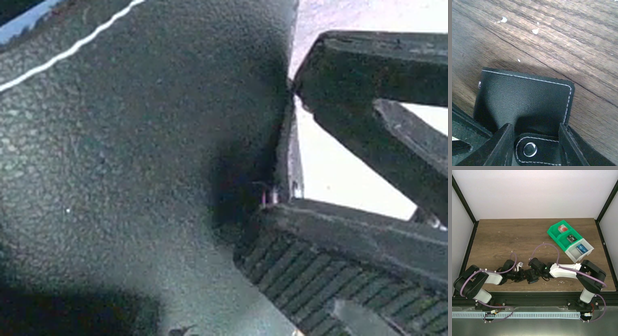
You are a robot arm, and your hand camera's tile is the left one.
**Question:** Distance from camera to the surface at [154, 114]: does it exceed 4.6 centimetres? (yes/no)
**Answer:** Yes.

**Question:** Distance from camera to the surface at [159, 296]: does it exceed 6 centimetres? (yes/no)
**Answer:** Yes.

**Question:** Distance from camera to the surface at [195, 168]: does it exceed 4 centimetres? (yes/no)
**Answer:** Yes.

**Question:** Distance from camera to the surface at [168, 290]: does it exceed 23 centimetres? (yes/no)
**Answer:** No.

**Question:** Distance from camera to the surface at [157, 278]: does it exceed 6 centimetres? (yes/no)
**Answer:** Yes.

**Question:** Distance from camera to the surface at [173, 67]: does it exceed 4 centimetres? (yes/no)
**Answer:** Yes.

